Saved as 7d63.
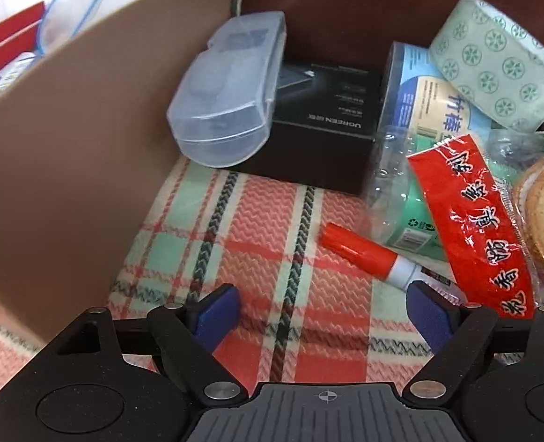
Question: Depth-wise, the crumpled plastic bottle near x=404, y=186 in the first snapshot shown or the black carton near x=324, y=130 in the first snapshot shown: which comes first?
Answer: crumpled plastic bottle

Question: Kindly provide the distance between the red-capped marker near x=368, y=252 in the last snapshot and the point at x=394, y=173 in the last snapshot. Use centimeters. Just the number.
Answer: 4.5

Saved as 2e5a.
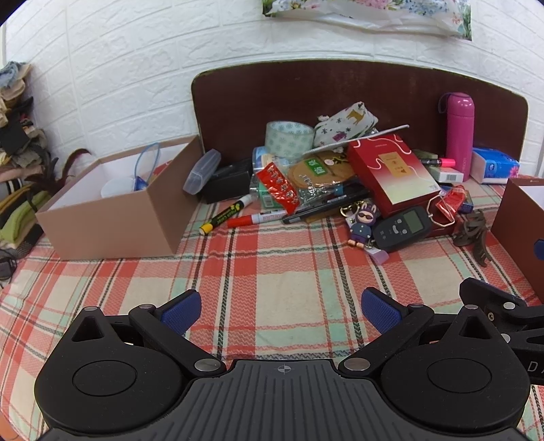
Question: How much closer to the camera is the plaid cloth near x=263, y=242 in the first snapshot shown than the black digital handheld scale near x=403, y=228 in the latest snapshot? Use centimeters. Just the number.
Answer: 14.1

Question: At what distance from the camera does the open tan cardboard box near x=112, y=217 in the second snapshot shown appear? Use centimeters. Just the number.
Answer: 32.7

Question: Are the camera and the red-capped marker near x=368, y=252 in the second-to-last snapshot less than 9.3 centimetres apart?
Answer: No.

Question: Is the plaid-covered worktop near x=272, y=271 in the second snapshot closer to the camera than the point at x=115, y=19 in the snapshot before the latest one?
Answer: No.

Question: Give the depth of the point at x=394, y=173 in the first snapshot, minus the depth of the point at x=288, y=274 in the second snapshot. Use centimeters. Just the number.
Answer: -17.4

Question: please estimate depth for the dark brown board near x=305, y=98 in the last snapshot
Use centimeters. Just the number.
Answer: 45.7

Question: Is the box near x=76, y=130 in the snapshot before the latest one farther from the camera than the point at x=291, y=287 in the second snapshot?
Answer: No.

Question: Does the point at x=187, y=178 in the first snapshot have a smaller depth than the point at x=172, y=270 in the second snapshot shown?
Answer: Yes.

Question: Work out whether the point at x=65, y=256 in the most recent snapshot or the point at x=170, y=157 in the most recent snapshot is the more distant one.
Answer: point at x=170, y=157 in the most recent snapshot

